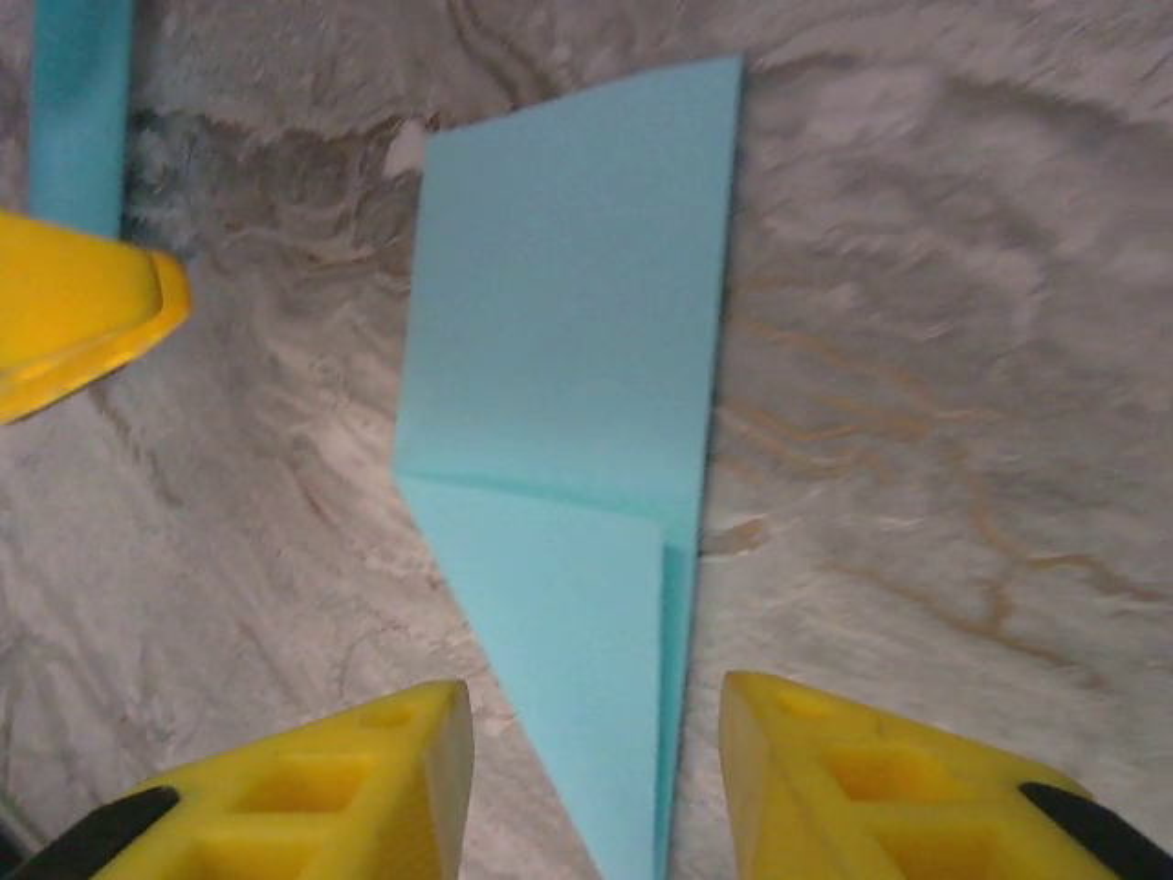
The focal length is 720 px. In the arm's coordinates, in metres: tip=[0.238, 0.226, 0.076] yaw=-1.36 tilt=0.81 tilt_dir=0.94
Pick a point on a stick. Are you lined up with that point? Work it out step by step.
Stick: pixel (85, 103)
Going straight down, the gripper lands at: (773, 646)
Offset right in the image: about -0.269 m
Offset up in the image: about 0.202 m
Image right, in the arm's axes = (cos(yaw), sin(yaw)) = (cos(-1.36), sin(-1.36)) = (0.209, -0.978)
Image up, in the arm's axes = (-sin(yaw), cos(yaw)) = (0.978, 0.209)
Move = offset right * image right + offset up * image up = -0.269 * (0.209, -0.978) + 0.202 * (0.978, 0.209) = (0.141, 0.305) m
Target = tip + move = (0.238, 0.226) + (0.141, 0.305) = (0.379, 0.531) m
Length of the move = sqrt(0.141^2 + 0.305^2) = 0.336 m
Lined up (within 0.02 m)? 0.336 >= 0.02, so no
